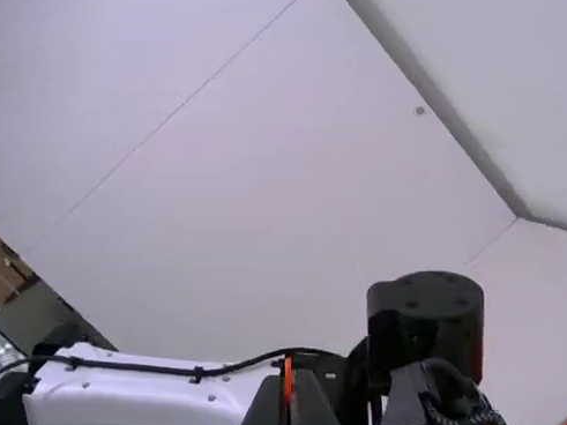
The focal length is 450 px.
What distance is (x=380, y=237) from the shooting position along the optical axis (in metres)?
0.890

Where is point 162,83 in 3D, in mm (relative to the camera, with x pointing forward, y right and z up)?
(819, -216, 230)

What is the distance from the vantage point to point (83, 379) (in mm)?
319

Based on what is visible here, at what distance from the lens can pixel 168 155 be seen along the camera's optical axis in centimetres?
83.6

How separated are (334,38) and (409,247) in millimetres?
422

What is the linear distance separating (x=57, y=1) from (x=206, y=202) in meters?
0.425

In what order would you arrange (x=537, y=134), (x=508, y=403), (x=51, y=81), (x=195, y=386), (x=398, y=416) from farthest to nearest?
(x=51, y=81)
(x=537, y=134)
(x=508, y=403)
(x=195, y=386)
(x=398, y=416)

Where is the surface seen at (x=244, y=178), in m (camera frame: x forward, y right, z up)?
(0.854, -0.073, 0.063)

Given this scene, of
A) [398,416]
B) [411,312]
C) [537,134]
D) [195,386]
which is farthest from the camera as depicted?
[537,134]

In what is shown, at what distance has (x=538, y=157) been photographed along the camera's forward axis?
73.9 centimetres

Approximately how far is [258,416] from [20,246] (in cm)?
90.2

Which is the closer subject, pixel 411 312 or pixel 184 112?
pixel 411 312

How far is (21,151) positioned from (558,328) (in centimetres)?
91.5

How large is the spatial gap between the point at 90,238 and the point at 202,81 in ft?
1.167

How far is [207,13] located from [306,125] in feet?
0.860

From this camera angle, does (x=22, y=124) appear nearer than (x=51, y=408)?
No

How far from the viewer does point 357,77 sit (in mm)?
847

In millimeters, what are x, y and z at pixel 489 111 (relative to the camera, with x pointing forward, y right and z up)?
(771, 350, 171)

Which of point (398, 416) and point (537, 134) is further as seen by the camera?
point (537, 134)

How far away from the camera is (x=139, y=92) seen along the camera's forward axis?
817 millimetres

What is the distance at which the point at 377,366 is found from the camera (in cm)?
27.2

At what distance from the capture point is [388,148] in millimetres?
870

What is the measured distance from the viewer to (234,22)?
81.5 cm
